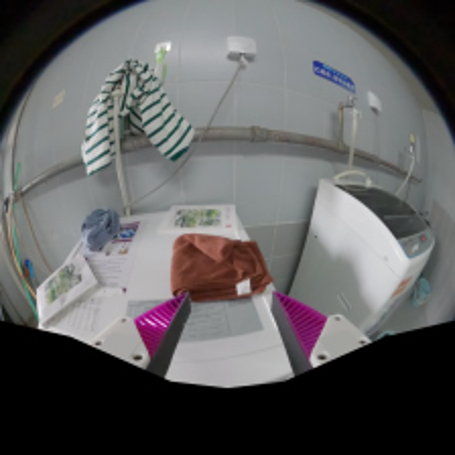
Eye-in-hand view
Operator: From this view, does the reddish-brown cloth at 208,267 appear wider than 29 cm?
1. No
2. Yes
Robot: 1
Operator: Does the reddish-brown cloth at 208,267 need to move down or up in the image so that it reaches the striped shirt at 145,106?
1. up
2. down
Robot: 1
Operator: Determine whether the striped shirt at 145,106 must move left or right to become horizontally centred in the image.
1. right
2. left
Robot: 1
